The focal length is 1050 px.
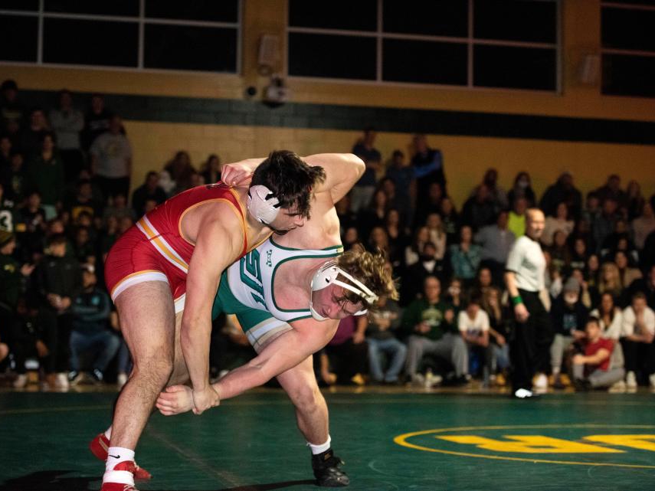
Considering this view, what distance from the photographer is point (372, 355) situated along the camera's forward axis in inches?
452

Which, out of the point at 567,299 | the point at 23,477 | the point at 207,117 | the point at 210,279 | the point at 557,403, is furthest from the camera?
the point at 207,117

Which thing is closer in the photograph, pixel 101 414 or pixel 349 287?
pixel 349 287

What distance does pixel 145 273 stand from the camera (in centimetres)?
431

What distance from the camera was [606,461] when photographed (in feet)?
18.5

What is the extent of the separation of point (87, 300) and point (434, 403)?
395 cm

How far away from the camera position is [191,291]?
4.04 meters

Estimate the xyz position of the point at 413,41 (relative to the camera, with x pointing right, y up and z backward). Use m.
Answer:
(1.34, 3.17, -16.33)

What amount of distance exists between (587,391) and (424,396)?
2.12 m

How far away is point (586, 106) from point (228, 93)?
19.1ft

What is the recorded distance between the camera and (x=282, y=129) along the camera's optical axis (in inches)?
611

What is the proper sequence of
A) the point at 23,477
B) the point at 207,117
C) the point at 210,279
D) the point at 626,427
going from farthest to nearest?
the point at 207,117 → the point at 626,427 → the point at 23,477 → the point at 210,279

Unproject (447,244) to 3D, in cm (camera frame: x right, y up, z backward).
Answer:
(154, 1, -1349)

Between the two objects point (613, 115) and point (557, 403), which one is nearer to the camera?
point (557, 403)

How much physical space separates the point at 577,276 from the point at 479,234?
1.59 metres

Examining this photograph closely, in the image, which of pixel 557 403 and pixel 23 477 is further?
pixel 557 403

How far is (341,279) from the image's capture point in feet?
14.2

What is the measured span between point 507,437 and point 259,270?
2.63 meters

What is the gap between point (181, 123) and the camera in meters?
15.1

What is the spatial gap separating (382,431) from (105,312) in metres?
4.82

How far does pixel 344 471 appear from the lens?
17.3 feet

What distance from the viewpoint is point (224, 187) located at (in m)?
4.48

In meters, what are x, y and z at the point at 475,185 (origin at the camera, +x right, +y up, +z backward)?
(2.29, 0.93, -16.25)
